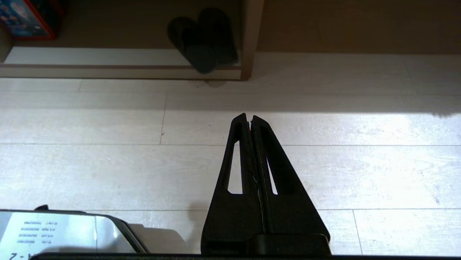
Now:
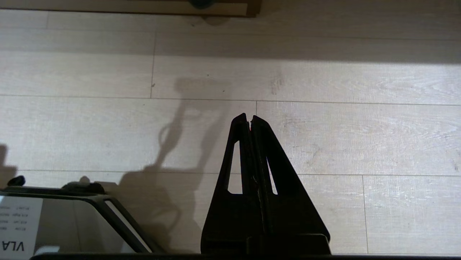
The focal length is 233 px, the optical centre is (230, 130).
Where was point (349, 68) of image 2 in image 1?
[328, 117]
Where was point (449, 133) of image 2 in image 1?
[423, 169]
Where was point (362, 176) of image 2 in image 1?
[352, 210]
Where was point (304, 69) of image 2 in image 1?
[290, 119]
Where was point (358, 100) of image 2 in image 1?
[339, 143]
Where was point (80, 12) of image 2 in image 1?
[107, 79]
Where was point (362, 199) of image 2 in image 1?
[355, 233]
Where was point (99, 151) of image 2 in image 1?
[111, 191]
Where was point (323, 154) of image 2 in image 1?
[314, 191]
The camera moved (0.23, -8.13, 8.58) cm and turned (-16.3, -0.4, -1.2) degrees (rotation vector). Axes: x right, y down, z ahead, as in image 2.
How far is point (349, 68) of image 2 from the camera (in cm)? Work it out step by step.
Match in image 1: (328, 117)
Lens distortion: small
Corrected for the turn = (328, 117) rotated by (16.3, 0.4, 1.2) degrees = (337, 50)
Disparity in y = 50 - 68 = -18 px
Pixels from centre = 50 - 130 = -80 px
Depth = (focal length * move down - pixels from centre * move ahead) / disparity = (233 * (-8.13) - (-80) * 8.58) / (-18) = (-1894.29 - (-686.4)) / (-18) = -1207.89 / (-18) = 67.1 cm
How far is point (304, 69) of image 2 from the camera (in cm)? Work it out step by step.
Match in image 1: (290, 119)
Lens distortion: small
Corrected for the turn = (290, 119) rotated by (16.3, 0.4, 1.2) degrees = (296, 51)
Disparity in y = 51 - 69 = -18 px
Pixels from centre = 51 - 130 = -79 px
Depth = (focal length * move down - pixels from centre * move ahead) / disparity = (233 * (-8.13) - (-79) * 8.58) / (-18) = (-1894.29 - (-677.82)) / (-18) = -1216.47 / (-18) = 67.6 cm
